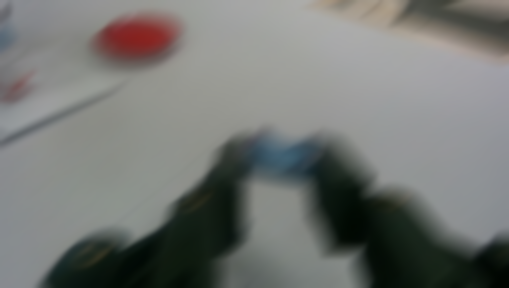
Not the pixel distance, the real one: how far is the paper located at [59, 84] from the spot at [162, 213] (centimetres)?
15.9
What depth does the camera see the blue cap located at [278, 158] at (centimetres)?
8.2
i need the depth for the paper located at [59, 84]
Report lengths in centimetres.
21.8
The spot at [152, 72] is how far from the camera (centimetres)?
24.2
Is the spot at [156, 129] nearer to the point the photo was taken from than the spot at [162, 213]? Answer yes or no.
no
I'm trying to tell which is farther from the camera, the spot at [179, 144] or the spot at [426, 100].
spot at [426, 100]
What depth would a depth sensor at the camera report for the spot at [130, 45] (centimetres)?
24.6
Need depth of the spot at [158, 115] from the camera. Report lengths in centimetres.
20.3
